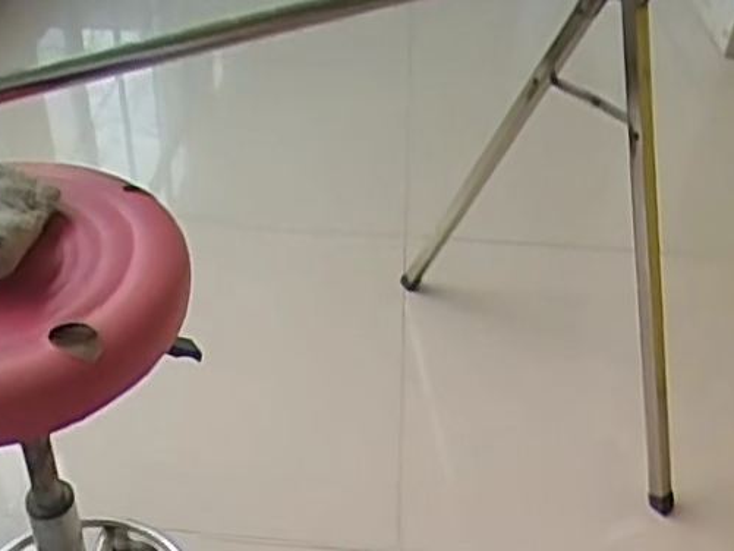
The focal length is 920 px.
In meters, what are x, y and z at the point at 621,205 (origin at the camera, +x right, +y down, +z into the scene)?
(0.577, -0.158, 2.119)

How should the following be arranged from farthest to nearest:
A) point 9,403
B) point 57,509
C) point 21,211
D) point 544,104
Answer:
point 544,104, point 57,509, point 21,211, point 9,403

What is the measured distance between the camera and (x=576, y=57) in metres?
1.46

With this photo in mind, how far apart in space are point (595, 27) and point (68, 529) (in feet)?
3.38

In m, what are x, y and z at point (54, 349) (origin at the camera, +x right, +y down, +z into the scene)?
(-0.223, 0.053, 0.652)

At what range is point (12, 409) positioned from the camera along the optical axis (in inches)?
25.67

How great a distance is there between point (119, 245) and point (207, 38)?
0.23 m

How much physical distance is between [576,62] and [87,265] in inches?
37.30

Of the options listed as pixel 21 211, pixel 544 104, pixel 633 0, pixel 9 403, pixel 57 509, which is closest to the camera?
pixel 9 403

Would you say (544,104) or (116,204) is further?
(544,104)

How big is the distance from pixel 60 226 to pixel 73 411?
19.9 cm

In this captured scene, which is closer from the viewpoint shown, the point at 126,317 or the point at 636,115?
the point at 126,317

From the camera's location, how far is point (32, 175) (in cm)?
78.4

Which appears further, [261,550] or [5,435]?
[261,550]

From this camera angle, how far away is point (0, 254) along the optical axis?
691 millimetres

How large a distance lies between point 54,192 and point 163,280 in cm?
12.0

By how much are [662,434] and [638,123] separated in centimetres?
52.0

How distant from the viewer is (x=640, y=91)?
142.0 centimetres

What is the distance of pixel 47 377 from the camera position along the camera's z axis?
65.1cm

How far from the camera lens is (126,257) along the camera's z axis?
76.8cm

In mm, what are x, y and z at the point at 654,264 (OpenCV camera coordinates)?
(467, -18, 1525)

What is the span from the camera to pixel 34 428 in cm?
66.3

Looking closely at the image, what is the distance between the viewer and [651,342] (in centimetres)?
154.4
